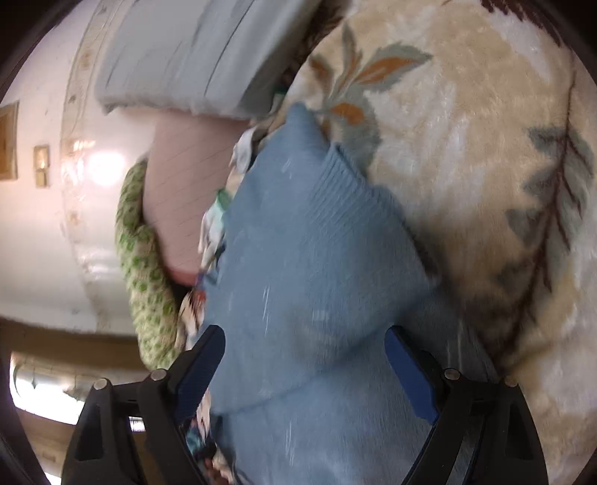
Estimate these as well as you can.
Of the two, the leaf-print blanket near x=485, y=157 and the blue garment near x=321, y=239, the farther is the blue garment.
Measured from the camera, the point at x=440, y=185 is 91 millimeters away.
A string stretched from the leaf-print blanket near x=485, y=157 to the blue garment near x=321, y=239 would measure 111 millimeters.
The point at x=440, y=88 is at a depth of 81 millimeters.
Along the camera's viewing axis, the point at x=355, y=261 is 128 millimeters out.
